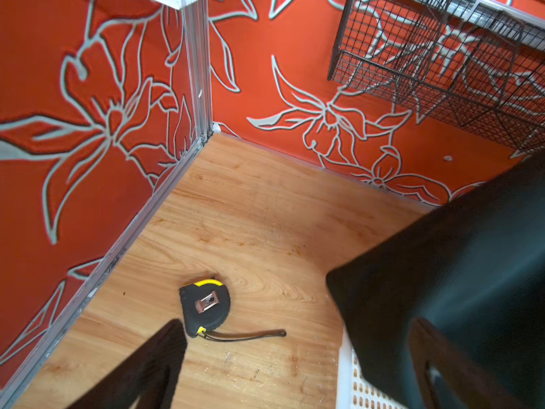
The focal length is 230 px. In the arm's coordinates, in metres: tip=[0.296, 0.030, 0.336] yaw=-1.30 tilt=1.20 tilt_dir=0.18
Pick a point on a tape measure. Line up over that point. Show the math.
Tape measure: at (205, 308)
Spot straight below the gripper: (243, 389)
Gap right in the picture ≈ -0.071 m
Gap up in the picture ≈ 0.087 m
Picture right, in the arm's axes = (cos(yaw), sin(yaw)) = (cos(-1.30), sin(-1.30)) = (0.267, -0.964)
Picture up, in the arm's axes = (-sin(yaw), cos(yaw)) = (0.964, 0.267)
Move = gap right * picture right + gap up * picture up = -0.071 * (0.267, -0.964) + 0.087 * (0.964, 0.267) = (0.065, 0.092) m
Target = tip + move = (0.296, 0.030) + (0.065, 0.092) = (0.361, 0.122) m
Length of the move = sqrt(0.065^2 + 0.092^2) = 0.113 m
Lined up to begin with (within 0.02 m)? 0.113 >= 0.02, so no
